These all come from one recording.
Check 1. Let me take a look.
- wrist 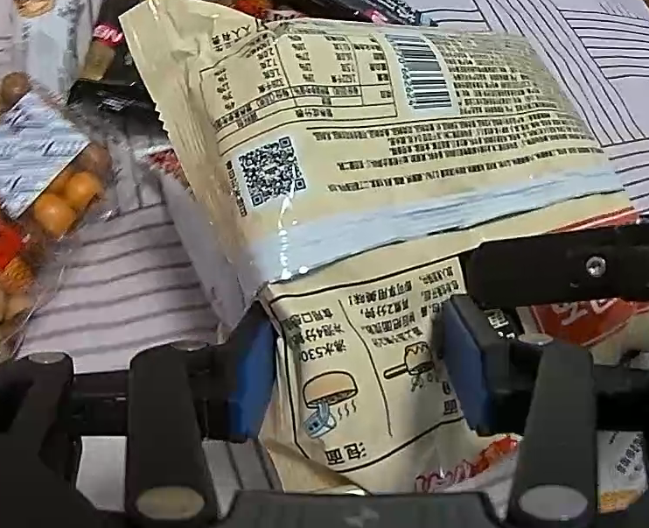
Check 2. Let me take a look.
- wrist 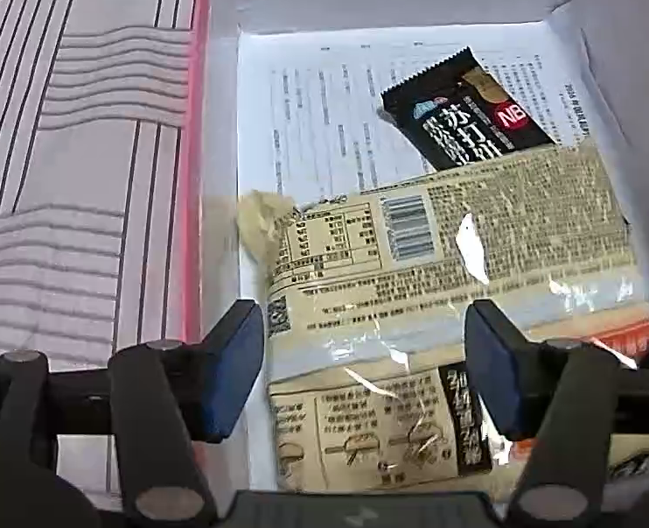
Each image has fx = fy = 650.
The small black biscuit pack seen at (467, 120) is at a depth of 31.8 centimetres.
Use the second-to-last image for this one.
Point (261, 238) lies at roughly 14.2 centimetres from the camera.
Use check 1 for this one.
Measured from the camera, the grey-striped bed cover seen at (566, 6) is 46.4 centimetres away.
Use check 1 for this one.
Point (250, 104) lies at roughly 14.9 centimetres from the camera.
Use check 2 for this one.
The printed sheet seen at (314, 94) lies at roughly 33.9 centimetres from the camera.
